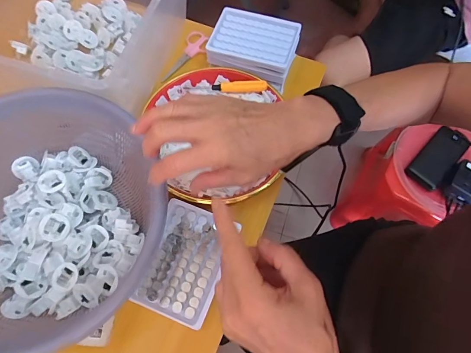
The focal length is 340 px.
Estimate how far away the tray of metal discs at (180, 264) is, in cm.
40.8
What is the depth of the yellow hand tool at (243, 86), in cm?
51.8
